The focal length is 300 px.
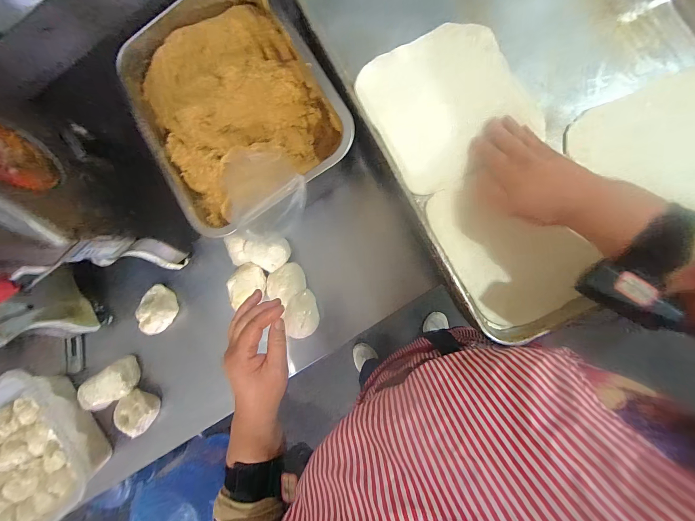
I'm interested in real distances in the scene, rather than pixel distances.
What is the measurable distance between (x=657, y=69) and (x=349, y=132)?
37.1 centimetres

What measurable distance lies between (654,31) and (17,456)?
115.8cm

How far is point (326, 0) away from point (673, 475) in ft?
1.869

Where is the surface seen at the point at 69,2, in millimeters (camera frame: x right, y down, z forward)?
(-551, -510, 601)

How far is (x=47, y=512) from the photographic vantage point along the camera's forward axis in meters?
0.551

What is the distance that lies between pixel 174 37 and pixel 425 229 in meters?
0.499

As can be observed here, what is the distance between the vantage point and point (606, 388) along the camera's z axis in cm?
21.3

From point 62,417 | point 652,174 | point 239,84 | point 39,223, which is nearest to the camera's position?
point 39,223

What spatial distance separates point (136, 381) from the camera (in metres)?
0.565

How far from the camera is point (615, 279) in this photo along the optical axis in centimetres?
26.4

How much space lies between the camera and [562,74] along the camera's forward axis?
382mm

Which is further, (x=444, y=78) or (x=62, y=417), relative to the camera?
(x=62, y=417)

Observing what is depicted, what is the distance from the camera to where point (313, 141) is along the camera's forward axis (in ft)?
1.534

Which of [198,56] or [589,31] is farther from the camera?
[198,56]

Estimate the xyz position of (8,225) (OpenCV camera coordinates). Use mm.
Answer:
(-330, -34, 296)

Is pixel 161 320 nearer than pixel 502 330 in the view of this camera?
No

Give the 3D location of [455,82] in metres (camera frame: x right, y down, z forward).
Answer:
(0.143, -0.236, 0.403)

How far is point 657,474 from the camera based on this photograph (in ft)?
0.499

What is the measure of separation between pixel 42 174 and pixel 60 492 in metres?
0.577

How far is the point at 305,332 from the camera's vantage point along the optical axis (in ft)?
1.679

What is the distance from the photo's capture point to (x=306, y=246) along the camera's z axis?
549 mm

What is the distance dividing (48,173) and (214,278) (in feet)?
1.104

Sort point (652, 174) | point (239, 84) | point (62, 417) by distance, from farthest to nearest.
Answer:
point (62, 417), point (239, 84), point (652, 174)
